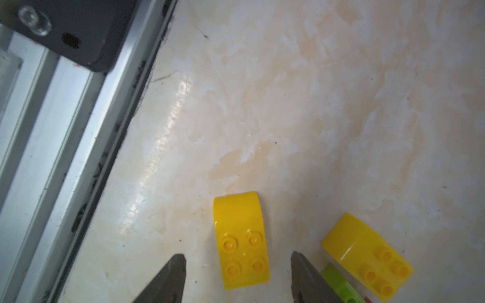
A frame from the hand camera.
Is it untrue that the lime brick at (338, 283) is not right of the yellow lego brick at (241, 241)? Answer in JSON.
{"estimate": "yes"}

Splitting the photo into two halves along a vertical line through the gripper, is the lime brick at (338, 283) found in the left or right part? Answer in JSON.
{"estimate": "right"}

